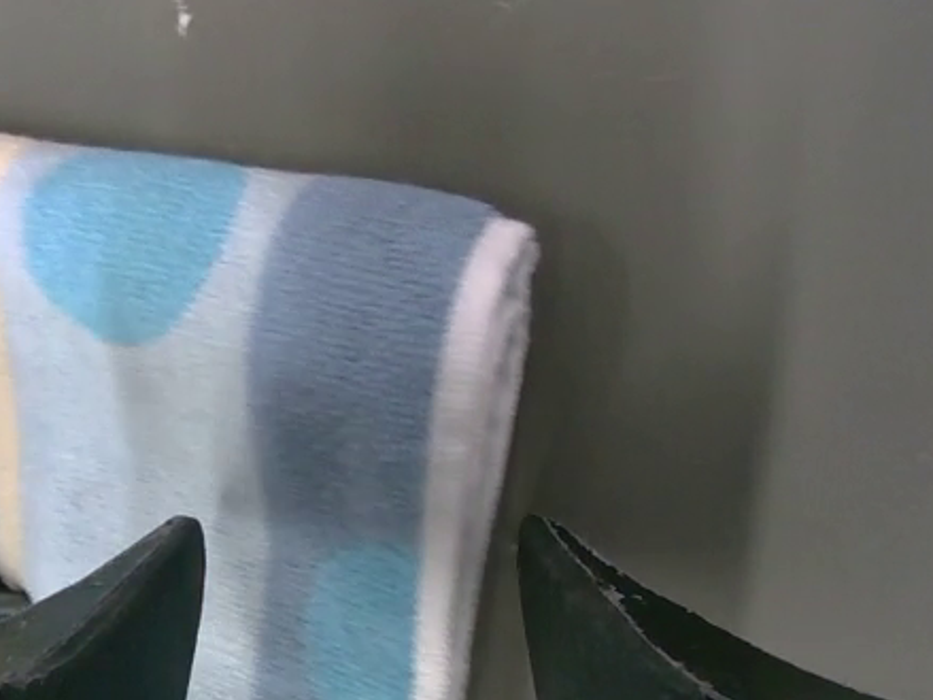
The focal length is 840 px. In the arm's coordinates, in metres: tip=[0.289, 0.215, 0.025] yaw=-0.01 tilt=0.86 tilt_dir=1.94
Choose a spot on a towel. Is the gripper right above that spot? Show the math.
Towel: at (3, 352)
Going straight down, the gripper lands at: (361, 535)
Gap right in the image ≈ -0.075 m
Gap up in the image ≈ 0.031 m
Image right, in the arm's axes = (cos(yaw), sin(yaw)) = (cos(-0.01), sin(-0.01)) = (1.000, -0.010)
Image up, in the arm's axes = (-sin(yaw), cos(yaw)) = (0.010, 1.000)
Move = gap right × image right + gap up × image up = -0.075 × (1.000, -0.010) + 0.031 × (0.010, 1.000) = (-0.075, 0.032) m
Target = tip + move = (0.289, 0.215) + (-0.075, 0.032) = (0.214, 0.247) m
Length of the move = √((-0.075)² + 0.032²) = 0.082 m
Lined up (within 0.02 m)? 0.082 ≥ 0.02, so no
